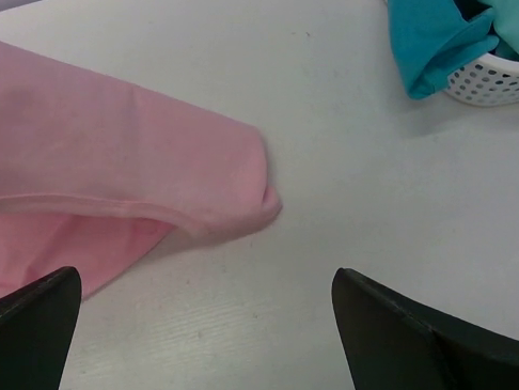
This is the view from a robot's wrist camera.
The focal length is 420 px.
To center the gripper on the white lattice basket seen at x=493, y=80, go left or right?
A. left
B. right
B.
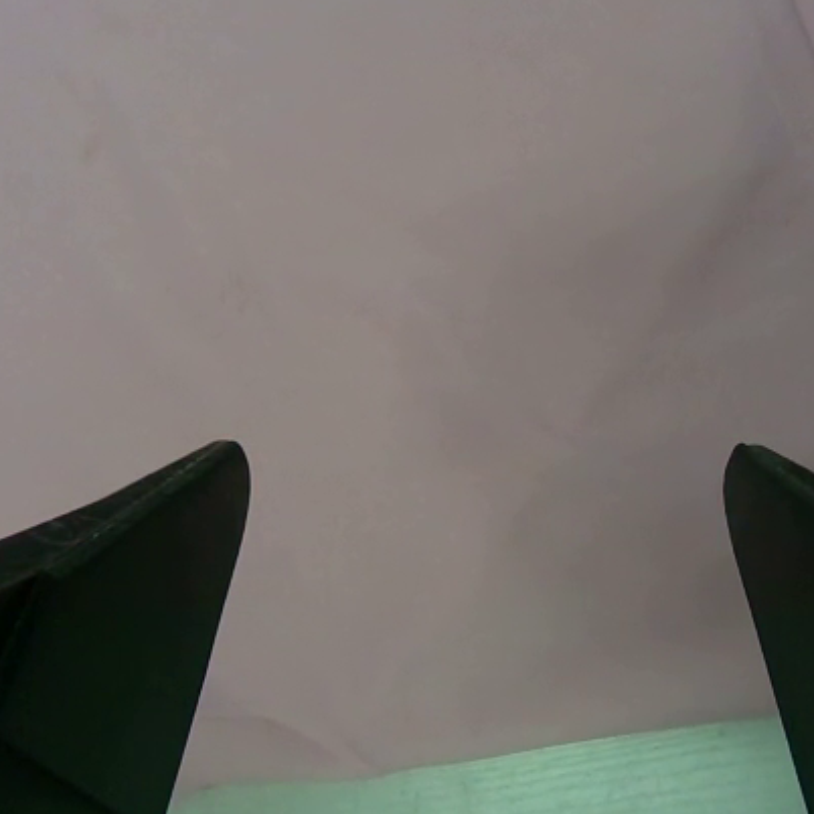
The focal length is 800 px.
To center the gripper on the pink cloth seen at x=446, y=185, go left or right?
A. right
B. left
B.
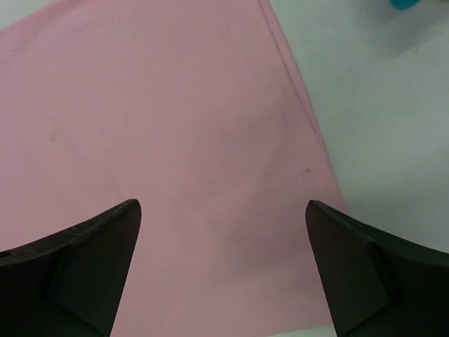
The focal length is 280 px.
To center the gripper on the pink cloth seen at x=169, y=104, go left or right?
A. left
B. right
A.
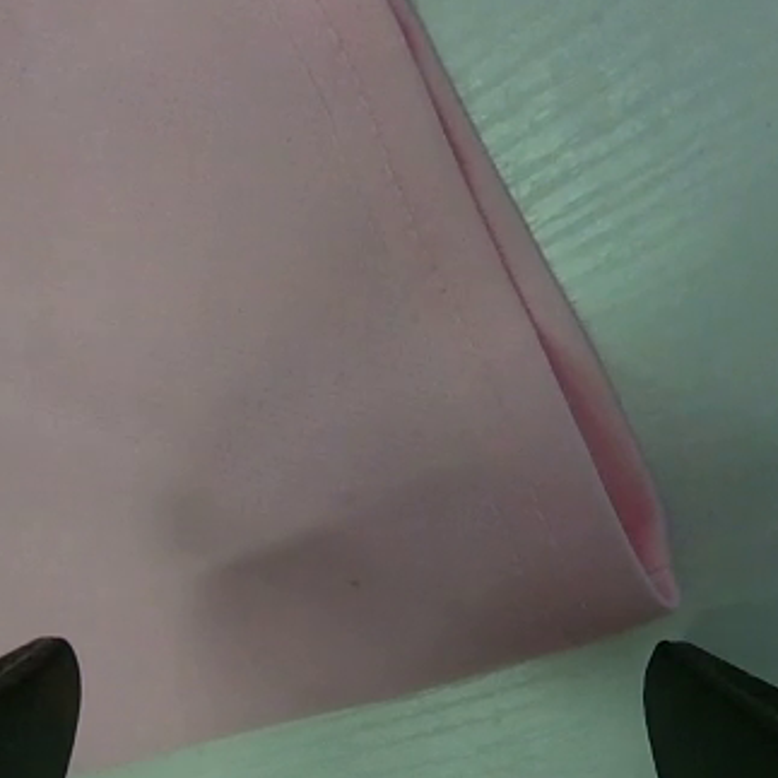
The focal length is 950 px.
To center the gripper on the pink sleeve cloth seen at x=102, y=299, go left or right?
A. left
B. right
A.
